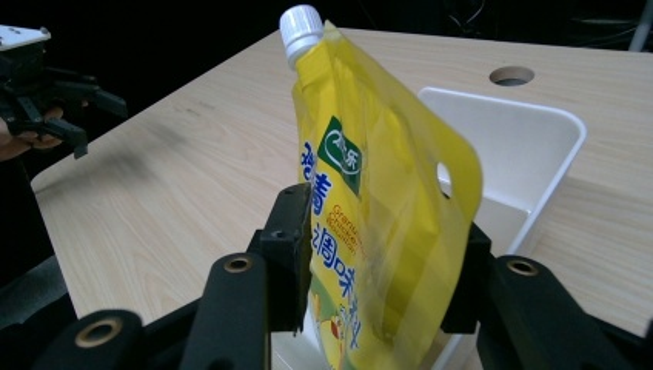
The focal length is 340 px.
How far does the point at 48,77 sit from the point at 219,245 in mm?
326

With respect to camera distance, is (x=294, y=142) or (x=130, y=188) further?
(x=130, y=188)

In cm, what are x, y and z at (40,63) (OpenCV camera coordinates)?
(-35.3, -15.0, 41.2)

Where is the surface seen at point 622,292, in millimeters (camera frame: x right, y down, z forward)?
(190, 69, 213)

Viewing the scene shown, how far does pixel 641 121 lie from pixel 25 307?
1.780 m

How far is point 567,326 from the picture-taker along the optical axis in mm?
53

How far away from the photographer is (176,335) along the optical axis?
2.56 inches

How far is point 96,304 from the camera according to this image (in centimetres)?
32.2

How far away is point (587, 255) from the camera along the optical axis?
0.772 ft

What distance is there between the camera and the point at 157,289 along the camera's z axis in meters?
0.316

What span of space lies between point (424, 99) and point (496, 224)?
0.115 meters

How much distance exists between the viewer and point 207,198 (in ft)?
1.295

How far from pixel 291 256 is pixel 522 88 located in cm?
41.5

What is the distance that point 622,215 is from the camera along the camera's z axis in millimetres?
250

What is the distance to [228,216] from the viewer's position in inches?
14.23

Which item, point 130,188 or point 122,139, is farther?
point 122,139

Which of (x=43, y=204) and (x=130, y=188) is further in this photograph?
(x=43, y=204)
